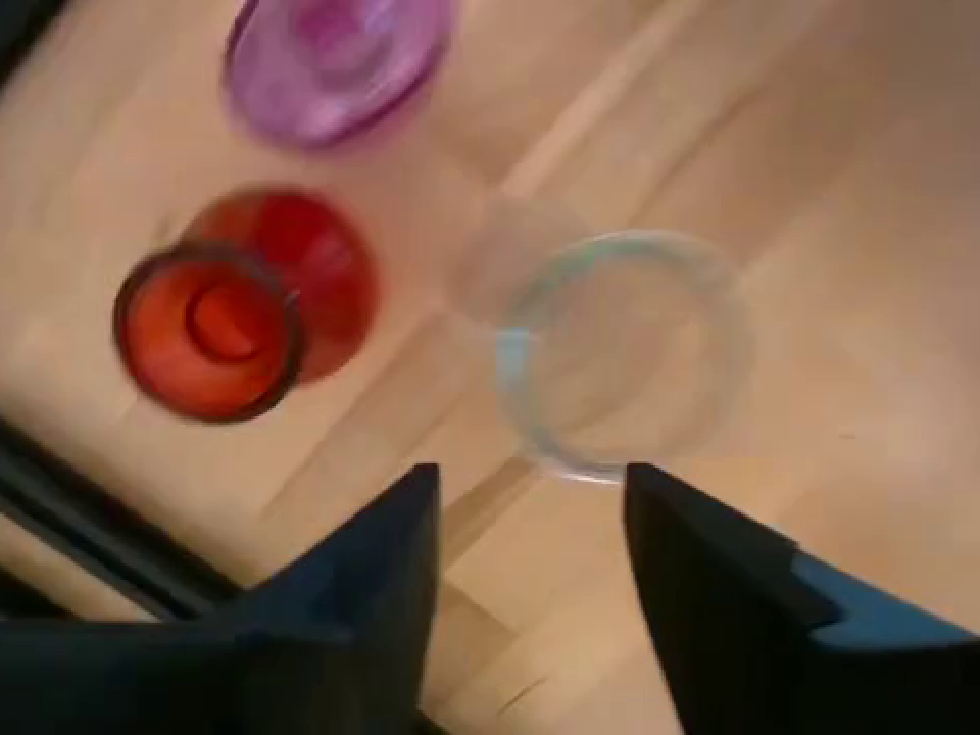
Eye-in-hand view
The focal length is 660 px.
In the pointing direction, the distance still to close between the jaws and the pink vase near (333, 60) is 7.6 cm.
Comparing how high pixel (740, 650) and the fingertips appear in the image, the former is lower.
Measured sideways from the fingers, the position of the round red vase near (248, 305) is 6.2 cm left.
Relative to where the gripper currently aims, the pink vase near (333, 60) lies 4.3 cm left and 7.2 cm up.
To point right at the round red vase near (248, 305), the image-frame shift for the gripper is up.
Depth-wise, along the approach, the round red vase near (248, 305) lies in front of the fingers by 5.4 cm.
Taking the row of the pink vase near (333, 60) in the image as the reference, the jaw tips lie below it.
